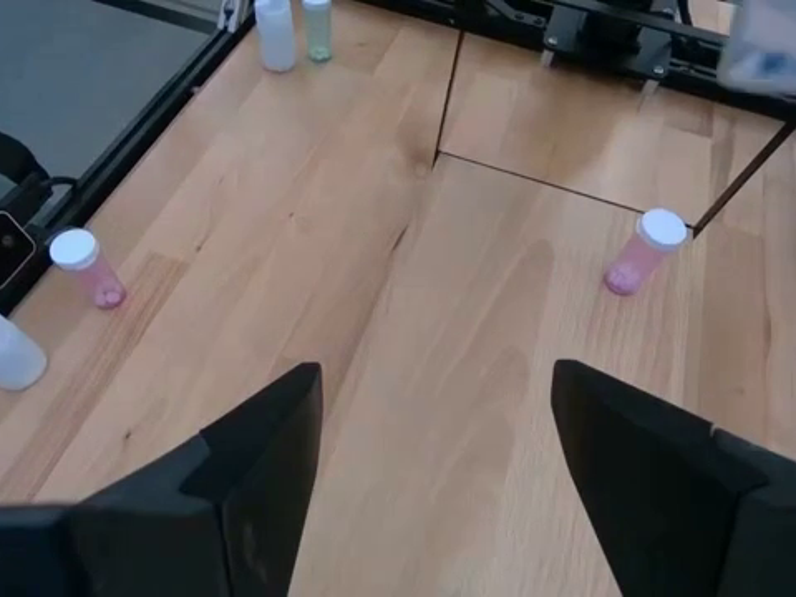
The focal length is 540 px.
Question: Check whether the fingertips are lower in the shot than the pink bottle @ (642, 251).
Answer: yes

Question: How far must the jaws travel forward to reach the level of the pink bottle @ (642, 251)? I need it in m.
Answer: 0.215 meters

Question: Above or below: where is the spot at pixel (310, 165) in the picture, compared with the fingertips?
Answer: above

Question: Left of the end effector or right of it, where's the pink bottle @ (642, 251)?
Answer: right

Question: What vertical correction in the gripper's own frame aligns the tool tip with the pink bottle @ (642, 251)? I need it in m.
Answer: 0.032 meters down

